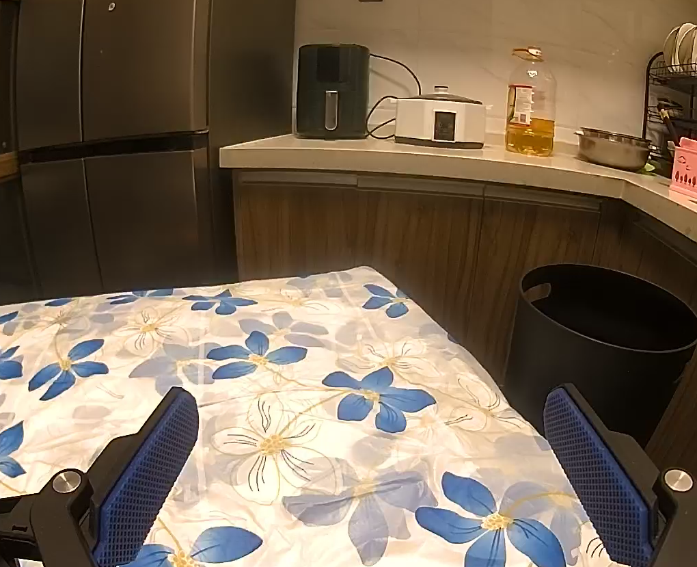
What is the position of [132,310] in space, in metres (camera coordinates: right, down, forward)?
(-0.280, 0.035, 0.498)

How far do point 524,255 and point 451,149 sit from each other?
34.5cm

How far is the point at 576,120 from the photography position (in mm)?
1274

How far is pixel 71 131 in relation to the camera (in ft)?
2.96

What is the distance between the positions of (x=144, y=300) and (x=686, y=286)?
34.78 inches

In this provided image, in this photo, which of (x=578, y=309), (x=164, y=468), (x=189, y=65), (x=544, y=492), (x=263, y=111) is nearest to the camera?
(x=164, y=468)

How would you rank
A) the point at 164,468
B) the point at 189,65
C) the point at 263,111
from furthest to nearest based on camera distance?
the point at 263,111 → the point at 189,65 → the point at 164,468

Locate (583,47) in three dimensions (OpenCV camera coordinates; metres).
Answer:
(0.828, -0.843, 1.163)

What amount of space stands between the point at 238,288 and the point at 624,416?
53.3 cm

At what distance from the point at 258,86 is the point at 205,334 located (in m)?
0.94

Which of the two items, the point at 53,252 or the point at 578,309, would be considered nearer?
the point at 578,309

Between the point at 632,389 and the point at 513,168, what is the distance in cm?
66.0

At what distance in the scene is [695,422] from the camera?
1.591 feet

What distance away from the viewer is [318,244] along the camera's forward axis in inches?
41.12

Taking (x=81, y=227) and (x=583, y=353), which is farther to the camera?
(x=81, y=227)

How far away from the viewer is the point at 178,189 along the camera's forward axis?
91.1 cm

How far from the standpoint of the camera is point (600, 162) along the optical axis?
112.2cm

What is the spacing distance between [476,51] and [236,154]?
2.982 ft

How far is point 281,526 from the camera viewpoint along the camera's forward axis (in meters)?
0.24

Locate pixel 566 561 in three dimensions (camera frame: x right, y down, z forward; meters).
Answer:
(0.142, 0.187, 0.209)

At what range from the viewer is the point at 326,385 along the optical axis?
38.1 cm

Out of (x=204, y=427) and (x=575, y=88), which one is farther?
(x=575, y=88)

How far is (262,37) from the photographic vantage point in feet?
3.59
